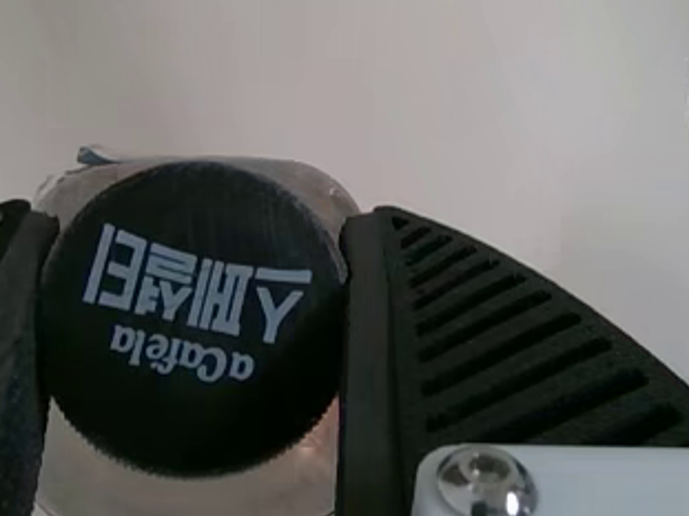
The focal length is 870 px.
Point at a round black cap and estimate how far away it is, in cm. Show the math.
Position in the image: (193, 284)
Edge pixels: (190, 162), (190, 475)
Span in the image = 475 - 162 = 313 px
Real span ~ 3.9 cm
Depth = focal length * real span / span in the image = 870 * 3.9 / 313 = 10.8 cm
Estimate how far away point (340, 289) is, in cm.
10.9
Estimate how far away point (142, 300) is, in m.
0.11
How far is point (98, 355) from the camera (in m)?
0.10
